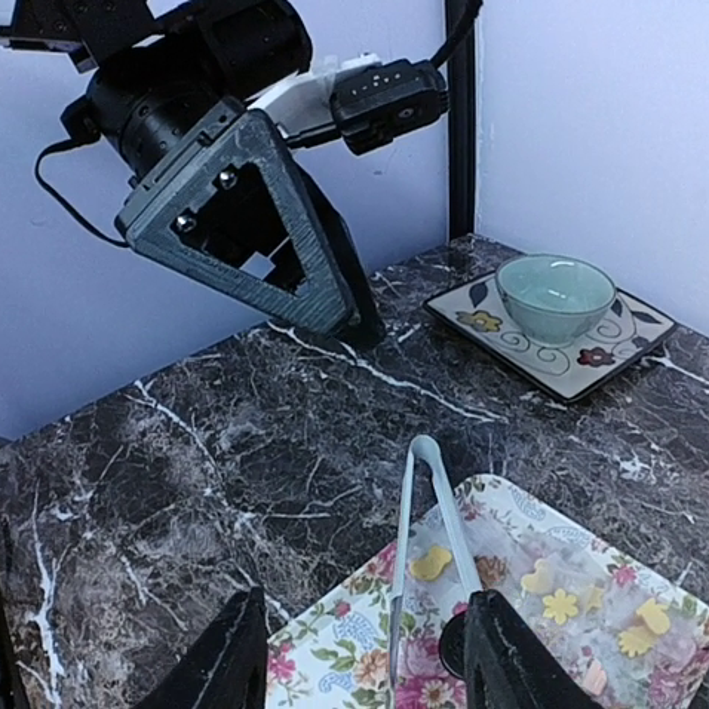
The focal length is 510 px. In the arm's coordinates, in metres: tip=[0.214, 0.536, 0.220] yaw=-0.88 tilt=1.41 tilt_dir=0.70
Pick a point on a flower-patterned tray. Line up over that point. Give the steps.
Flower-patterned tray: at (330, 653)
Spot straight below the gripper: below the picture
Gap right in the picture ≈ -0.030 m
Gap up in the picture ≈ 0.072 m
Picture right, in the arm's axes = (cos(yaw), sin(yaw)) = (cos(-0.88), sin(-0.88)) = (0.637, -0.771)
Picture up, in the arm's axes = (-sin(yaw), cos(yaw)) = (0.771, 0.637)
Move = gap right * picture right + gap up * picture up = -0.030 * (0.637, -0.771) + 0.072 * (0.771, 0.637) = (0.036, 0.069) m
Target = tip + move = (0.214, 0.536) + (0.036, 0.069) = (0.250, 0.605) m
Distance to move = sqrt(0.036^2 + 0.069^2) = 0.078 m
Lined up to begin with (within 0.02 m)? 0.078 >= 0.02, so no
